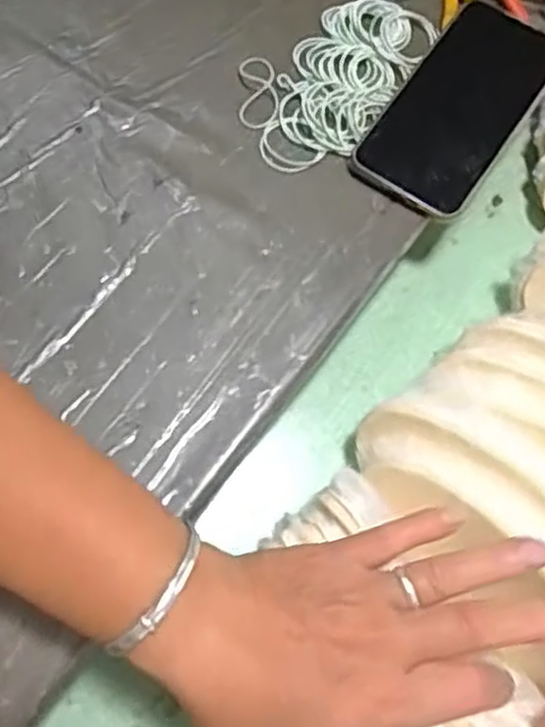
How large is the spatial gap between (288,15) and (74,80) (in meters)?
0.161

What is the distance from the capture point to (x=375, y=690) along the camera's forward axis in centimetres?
31.4

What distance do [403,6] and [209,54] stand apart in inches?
5.85

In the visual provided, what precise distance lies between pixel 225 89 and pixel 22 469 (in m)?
0.304

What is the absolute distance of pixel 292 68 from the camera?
49.0 centimetres

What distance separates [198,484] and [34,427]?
0.388 feet

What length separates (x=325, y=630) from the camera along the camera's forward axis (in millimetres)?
320

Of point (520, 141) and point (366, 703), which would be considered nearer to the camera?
point (366, 703)

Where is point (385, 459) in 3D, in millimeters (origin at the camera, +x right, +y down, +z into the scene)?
(58, 49, 420)

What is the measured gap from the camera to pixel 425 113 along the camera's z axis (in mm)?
470

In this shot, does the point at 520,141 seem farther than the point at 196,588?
Yes

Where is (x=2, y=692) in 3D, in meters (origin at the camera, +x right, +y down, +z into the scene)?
(-0.127, 0.151, 0.357)

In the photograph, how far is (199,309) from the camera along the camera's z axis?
0.429 m

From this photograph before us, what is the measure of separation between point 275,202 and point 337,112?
7.7 centimetres

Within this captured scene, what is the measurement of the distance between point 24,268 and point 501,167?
343 millimetres

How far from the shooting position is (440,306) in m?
0.509

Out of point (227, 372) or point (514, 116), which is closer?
point (227, 372)

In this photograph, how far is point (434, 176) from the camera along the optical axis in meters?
0.460

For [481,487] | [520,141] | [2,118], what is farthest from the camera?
[520,141]

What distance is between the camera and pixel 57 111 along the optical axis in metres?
0.461

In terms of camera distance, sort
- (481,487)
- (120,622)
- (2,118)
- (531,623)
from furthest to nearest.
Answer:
(2,118), (481,487), (531,623), (120,622)

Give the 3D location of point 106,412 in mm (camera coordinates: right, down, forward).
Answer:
(-92, 26, 404)

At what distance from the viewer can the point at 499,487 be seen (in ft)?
1.291
